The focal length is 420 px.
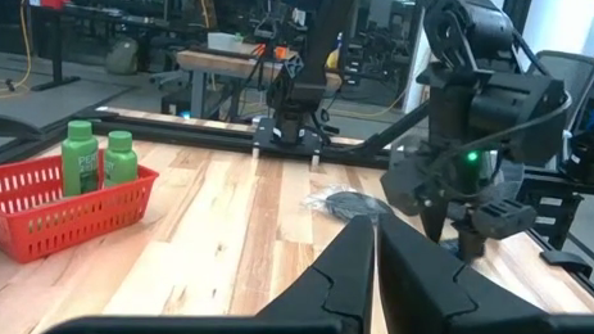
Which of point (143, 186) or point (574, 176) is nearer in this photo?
point (143, 186)

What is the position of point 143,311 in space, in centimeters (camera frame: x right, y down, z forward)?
(-12.8, 12.1, 36.5)

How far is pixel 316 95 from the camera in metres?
0.73

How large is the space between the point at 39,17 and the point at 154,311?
425.0 centimetres

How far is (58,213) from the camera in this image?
40.6 centimetres

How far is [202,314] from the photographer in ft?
1.21

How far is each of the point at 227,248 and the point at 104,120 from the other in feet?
1.48

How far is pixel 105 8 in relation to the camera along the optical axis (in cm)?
370.5

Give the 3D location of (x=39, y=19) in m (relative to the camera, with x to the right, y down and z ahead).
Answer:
(-2.217, -1.276, 3.793)

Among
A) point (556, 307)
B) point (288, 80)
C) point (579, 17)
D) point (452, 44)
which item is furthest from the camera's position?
point (579, 17)

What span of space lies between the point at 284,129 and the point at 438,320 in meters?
0.71

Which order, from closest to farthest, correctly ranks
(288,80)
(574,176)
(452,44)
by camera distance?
1. (452,44)
2. (288,80)
3. (574,176)

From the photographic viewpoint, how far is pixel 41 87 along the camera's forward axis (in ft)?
12.71

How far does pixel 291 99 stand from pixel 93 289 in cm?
44.3

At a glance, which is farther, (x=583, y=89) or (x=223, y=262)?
(x=583, y=89)

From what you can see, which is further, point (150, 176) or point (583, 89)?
point (583, 89)

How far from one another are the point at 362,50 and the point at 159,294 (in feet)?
11.60

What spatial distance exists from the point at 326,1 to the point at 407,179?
32.7cm

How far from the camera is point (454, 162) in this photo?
400 mm

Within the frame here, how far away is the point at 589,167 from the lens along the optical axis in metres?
0.78

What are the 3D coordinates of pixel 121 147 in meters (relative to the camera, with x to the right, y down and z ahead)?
(-0.184, -0.021, 0.460)

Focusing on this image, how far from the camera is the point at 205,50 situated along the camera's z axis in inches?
84.06

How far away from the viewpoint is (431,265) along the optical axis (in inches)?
2.88
